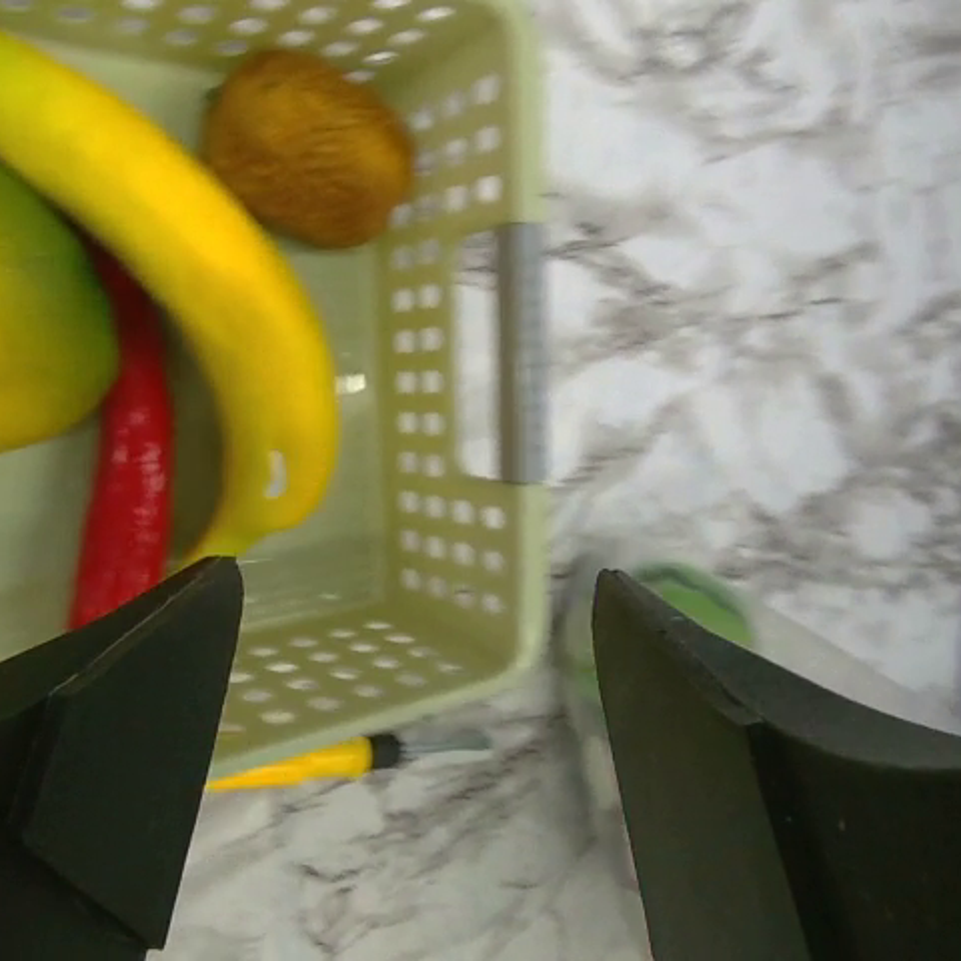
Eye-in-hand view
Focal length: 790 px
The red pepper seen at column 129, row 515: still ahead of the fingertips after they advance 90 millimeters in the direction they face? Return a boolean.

false

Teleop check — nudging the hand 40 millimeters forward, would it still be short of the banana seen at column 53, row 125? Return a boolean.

true

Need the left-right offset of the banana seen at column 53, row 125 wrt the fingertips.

82 millimeters to the left

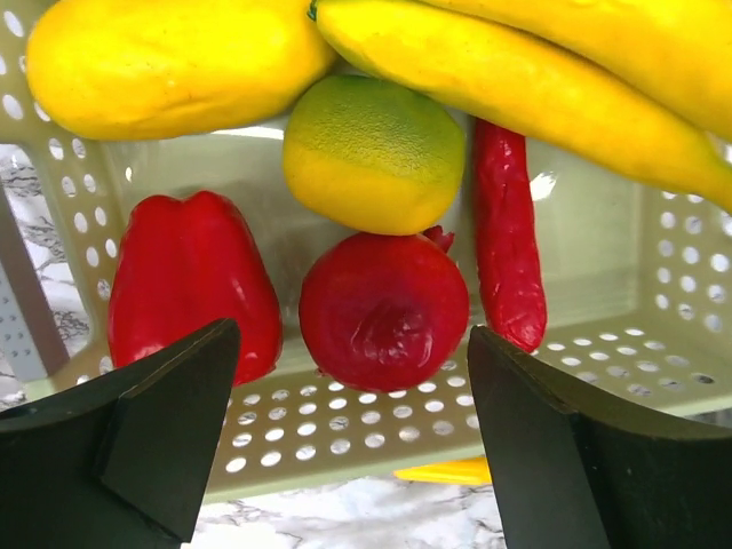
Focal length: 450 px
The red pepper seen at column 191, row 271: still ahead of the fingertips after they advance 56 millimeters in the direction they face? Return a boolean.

false

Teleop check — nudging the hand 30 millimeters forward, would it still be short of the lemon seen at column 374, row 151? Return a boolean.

true

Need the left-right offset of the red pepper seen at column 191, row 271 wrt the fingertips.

62 millimeters to the left

